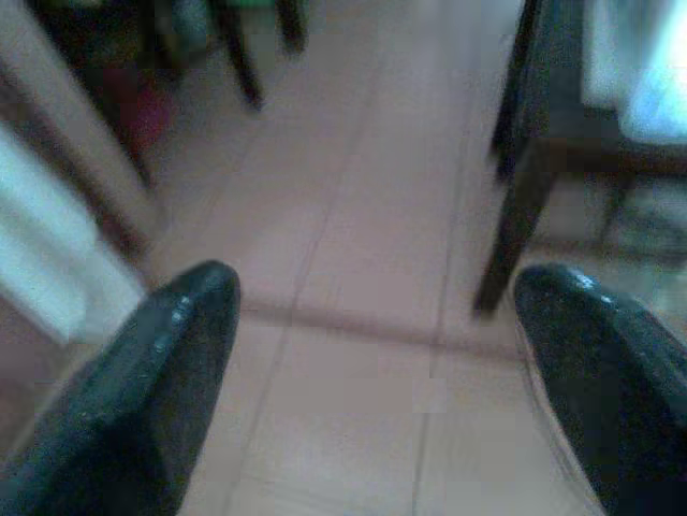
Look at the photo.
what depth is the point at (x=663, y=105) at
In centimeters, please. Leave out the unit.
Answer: 40.2
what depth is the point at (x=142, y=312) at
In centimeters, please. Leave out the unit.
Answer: 7.1
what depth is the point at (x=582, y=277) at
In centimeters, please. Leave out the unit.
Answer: 8.2
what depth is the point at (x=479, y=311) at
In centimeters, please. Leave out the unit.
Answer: 79.6
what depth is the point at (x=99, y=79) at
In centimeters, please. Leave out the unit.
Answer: 93.3
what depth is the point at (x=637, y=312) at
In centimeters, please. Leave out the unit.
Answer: 7.1
